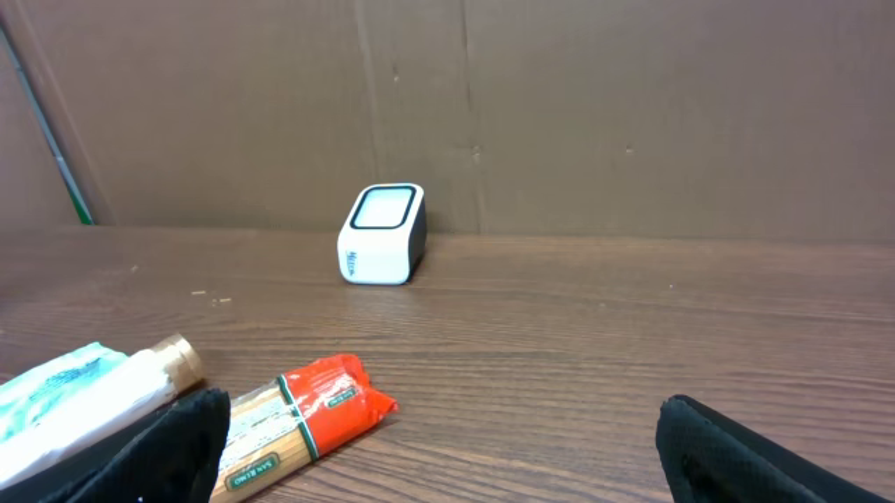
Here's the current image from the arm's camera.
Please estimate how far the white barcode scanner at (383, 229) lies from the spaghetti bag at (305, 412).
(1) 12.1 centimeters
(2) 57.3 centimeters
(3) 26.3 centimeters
(3)

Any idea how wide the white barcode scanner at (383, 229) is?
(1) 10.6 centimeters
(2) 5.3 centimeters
(1)

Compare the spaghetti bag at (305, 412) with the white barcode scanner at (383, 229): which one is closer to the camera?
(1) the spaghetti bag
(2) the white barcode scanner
(1)

